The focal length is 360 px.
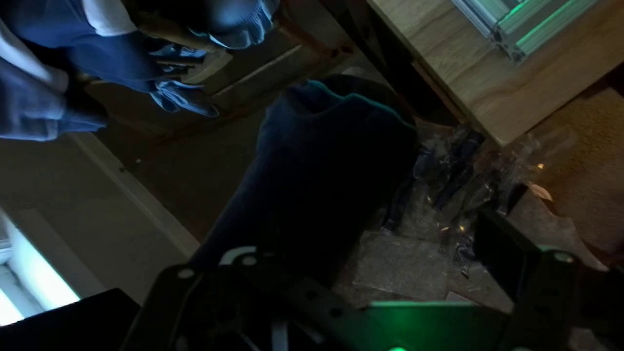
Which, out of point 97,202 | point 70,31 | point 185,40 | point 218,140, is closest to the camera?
point 70,31

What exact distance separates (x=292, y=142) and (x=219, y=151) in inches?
39.05

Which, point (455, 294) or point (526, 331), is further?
point (455, 294)

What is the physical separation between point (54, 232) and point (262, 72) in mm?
772

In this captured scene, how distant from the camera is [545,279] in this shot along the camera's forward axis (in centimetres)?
9.7

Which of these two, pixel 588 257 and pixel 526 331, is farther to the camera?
pixel 588 257

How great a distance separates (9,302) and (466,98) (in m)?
1.075

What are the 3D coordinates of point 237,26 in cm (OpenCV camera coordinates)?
(-16.0, -31.6, 74.3)

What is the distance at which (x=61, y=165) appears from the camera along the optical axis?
45.40 inches

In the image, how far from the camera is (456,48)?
1.133 ft

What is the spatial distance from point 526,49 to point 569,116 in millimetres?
807

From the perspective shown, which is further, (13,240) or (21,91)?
(13,240)

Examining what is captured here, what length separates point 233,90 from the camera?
1292 millimetres

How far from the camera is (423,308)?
9.5cm

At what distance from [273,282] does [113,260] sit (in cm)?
103.9

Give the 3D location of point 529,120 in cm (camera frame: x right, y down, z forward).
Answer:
(20.0, -5.3, 33.3)

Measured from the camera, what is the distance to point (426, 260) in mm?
493

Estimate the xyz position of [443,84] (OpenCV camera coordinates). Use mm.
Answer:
(130, -93, 358)

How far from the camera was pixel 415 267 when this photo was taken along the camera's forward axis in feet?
1.633

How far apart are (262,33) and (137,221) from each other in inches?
29.83

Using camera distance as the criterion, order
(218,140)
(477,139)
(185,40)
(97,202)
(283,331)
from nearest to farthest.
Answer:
(283,331), (477,139), (185,40), (97,202), (218,140)

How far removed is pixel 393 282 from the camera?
0.508m

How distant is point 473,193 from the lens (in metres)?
0.460
